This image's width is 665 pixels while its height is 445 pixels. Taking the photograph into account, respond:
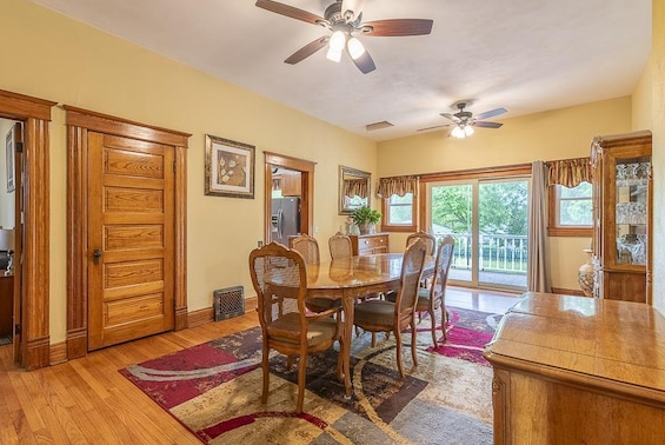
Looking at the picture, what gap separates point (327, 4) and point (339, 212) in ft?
12.4

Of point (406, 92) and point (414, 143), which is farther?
point (414, 143)

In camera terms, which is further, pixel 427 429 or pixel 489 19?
pixel 489 19

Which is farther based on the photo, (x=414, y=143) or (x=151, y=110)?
(x=414, y=143)

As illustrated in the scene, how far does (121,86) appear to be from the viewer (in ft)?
9.95

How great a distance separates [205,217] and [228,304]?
1.12 metres

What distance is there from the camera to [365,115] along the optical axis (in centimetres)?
517

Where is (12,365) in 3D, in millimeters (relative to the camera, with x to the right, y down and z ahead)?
(-2631, 1168, 2644)

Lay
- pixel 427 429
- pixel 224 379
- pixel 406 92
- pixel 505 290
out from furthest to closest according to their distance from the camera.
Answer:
pixel 505 290 → pixel 406 92 → pixel 224 379 → pixel 427 429

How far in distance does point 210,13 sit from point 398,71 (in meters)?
2.03

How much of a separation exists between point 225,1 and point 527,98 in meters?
4.09

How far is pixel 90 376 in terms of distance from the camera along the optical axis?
2506mm

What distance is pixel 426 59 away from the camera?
10.7 ft

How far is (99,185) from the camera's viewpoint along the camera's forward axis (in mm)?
2910

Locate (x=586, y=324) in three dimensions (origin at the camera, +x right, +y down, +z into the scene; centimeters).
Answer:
(99, 39, 123)

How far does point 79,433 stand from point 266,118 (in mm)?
3773

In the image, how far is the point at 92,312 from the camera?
2891 millimetres

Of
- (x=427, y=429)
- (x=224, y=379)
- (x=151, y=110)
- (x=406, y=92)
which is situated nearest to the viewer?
(x=427, y=429)

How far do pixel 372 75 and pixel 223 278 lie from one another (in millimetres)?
3071

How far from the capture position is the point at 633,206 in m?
2.45

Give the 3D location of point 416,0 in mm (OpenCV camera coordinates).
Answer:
(651, -1734, 2389)

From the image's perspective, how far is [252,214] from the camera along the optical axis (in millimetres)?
4317

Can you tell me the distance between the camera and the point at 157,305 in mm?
3356
